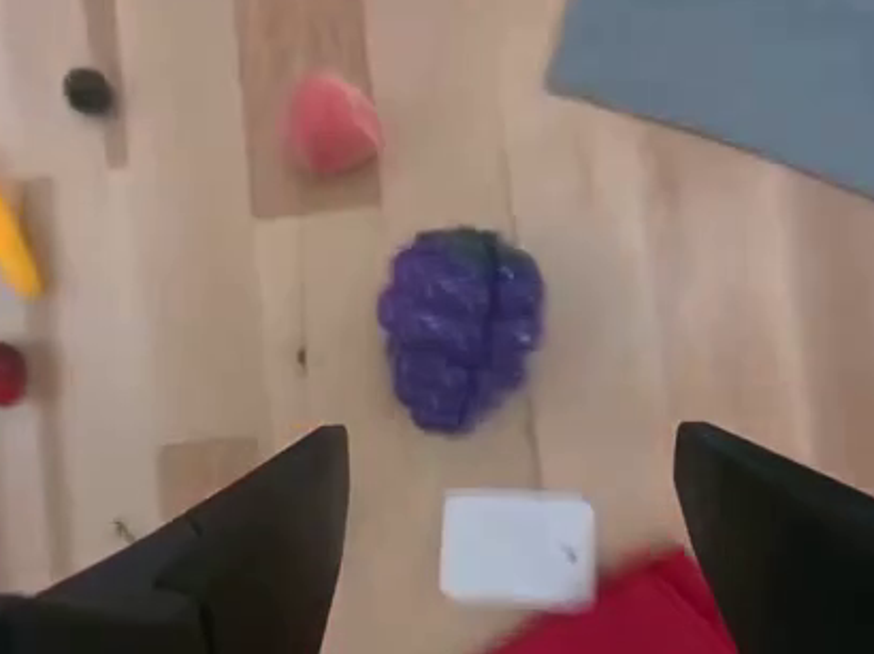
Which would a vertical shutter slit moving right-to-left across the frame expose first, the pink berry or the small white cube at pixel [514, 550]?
The small white cube.
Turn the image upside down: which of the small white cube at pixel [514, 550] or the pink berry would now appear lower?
The pink berry.
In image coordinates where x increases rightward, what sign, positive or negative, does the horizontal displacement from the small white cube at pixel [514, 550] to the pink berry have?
Negative.
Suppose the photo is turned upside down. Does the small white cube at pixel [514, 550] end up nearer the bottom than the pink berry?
No.
